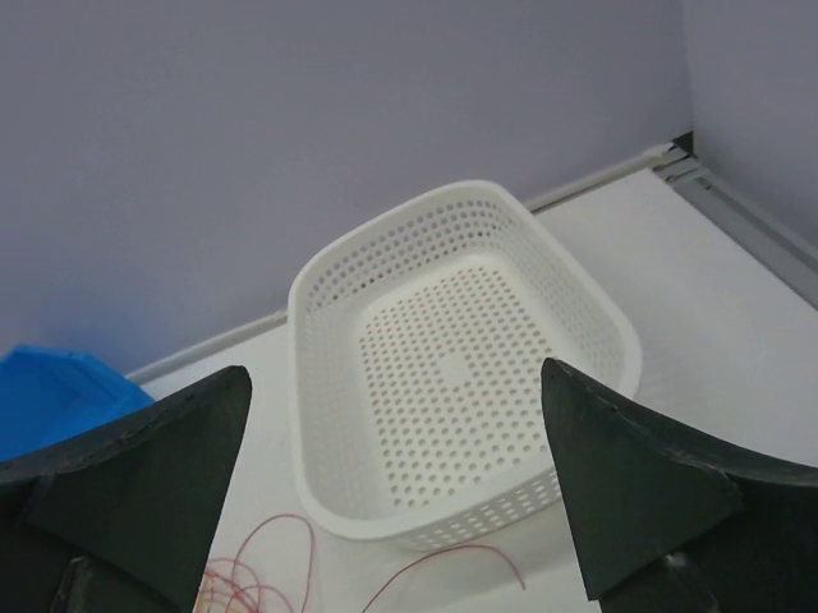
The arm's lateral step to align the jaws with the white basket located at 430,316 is 2.5 cm to the right.
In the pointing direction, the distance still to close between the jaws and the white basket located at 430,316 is 25.3 cm.
